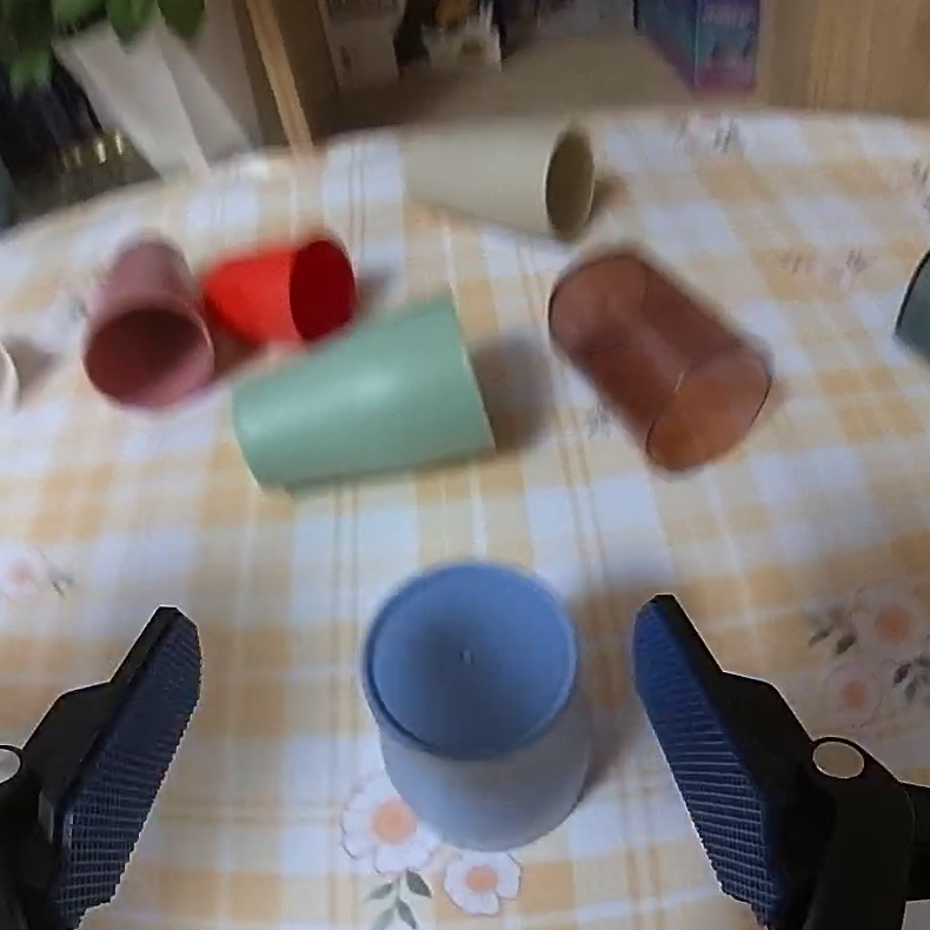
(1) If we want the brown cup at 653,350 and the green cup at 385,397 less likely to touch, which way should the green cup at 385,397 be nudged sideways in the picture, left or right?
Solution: left
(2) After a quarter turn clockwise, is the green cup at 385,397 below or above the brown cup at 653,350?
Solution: above
